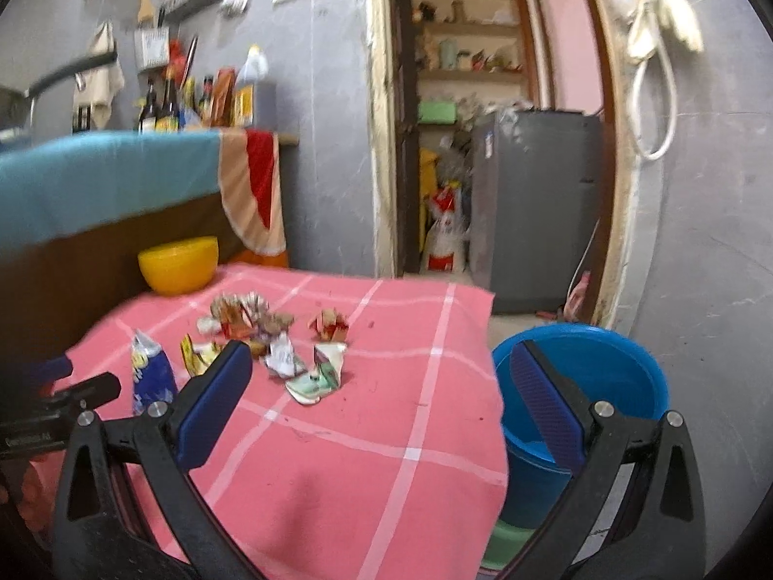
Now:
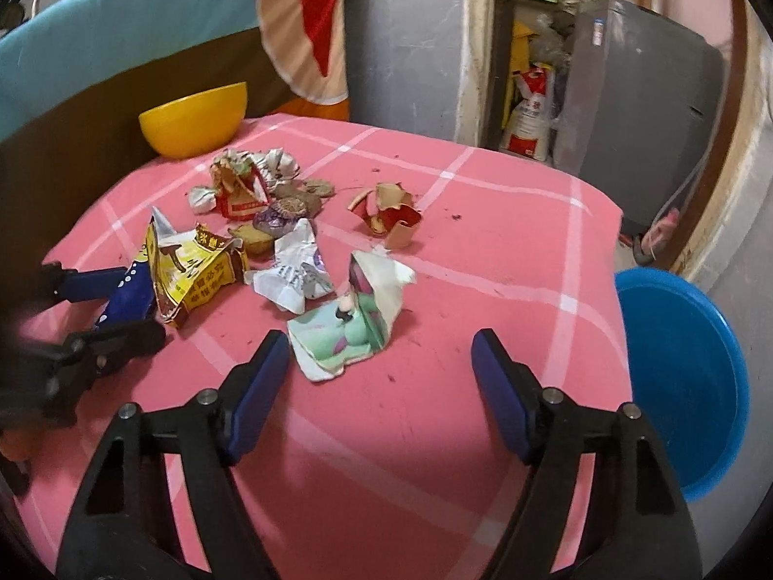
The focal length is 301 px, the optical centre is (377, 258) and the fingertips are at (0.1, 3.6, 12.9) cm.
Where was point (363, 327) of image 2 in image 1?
[325, 381]
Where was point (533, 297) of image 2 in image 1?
[415, 353]
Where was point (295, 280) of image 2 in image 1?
[288, 359]
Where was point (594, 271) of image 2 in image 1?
[457, 333]
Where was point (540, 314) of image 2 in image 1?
[419, 359]
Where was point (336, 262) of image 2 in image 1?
[305, 355]
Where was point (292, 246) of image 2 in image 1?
[279, 348]
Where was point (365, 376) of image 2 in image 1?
[331, 400]
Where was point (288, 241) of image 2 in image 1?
[277, 344]
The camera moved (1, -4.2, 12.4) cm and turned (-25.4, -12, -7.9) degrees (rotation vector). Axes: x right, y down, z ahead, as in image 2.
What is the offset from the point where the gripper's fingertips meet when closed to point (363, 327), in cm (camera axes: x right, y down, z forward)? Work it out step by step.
Same point in image 1: (325, 381)
Lens distortion: too large to triangulate
Estimated depth ≈ 12.4 cm
Right of the camera = (x - centre x) * depth / focal length = (363 - 377) * 12.4 / 301 = -0.6 cm
Down from the camera = (y - centre y) * depth / focal length = (327 - 258) * 12.4 / 301 = 2.8 cm
Offset = (right, down, depth) - fingertips = (-0.6, 2.8, 12.4) - (0.1, 3.6, 12.9) = (-0.7, -0.8, -0.5) cm
Would the fingertips close on that exact spot? yes
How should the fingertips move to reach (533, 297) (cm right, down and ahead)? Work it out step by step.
Same point in image 1: (415, 353)
Lens distortion: significant, but it mostly cancels in the depth
Corrected for the turn = (415, 353) rotated by (25.4, 12, 7.9) degrees = (475, 226)
Shift in y = 226 - 297 = -71 px
Pixels from centre = 226 - 258 = -32 px
Depth = (focal length * move down - pixels from centre * move ahead) / shift = (301 * (-4.2) - (-32) * 12.4) / (-71) = (-1264.2 - (-396.8)) / (-71) = -867.4 / (-71) = 12.2 cm
Right of the camera ≈ 7.0 cm
Down from the camera ≈ 1.7 cm
Offset = (right, down, depth) - fingertips = (7.0, 1.7, 12.2) - (0.1, 3.6, 12.9) = (6.9, -1.9, -0.7) cm
Would the fingertips close on that exact spot? no
